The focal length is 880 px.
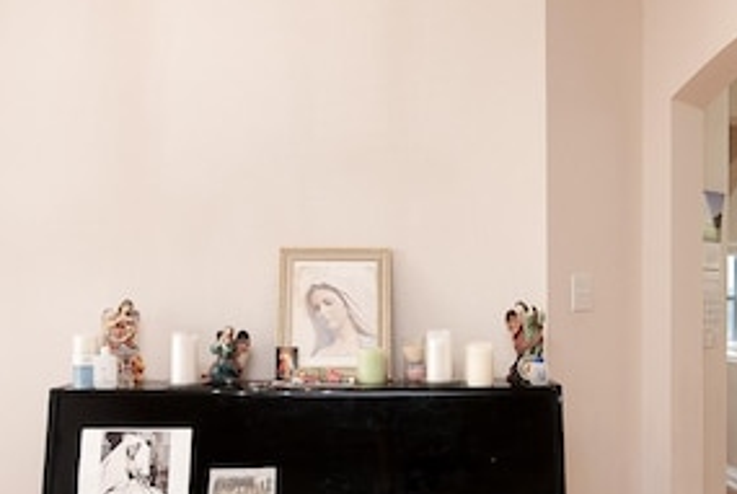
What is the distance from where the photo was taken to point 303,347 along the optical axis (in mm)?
2890

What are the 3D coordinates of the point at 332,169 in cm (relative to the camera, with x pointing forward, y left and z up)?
(302, 11, 26)

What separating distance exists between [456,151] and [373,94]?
34 cm

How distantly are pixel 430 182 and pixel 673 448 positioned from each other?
1.46 m

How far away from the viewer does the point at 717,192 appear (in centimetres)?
414

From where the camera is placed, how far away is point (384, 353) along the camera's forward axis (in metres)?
2.81

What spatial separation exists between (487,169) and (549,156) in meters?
0.22

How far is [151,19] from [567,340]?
1.80 meters

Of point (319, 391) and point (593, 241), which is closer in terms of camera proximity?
point (319, 391)

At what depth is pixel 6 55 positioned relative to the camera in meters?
3.08

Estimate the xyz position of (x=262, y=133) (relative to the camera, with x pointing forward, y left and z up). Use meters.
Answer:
(3.04, 0.35, 0.38)

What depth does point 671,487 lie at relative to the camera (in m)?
3.32

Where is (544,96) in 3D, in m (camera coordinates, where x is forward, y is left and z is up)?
(3.02, -0.61, 0.51)

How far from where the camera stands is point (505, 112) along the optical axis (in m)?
3.02

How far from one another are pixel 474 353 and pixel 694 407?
1.29m

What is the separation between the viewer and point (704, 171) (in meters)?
3.83

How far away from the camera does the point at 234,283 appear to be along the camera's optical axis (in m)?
3.01

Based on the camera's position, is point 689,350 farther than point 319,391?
Yes

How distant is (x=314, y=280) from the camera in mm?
2935

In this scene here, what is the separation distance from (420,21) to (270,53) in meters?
0.52
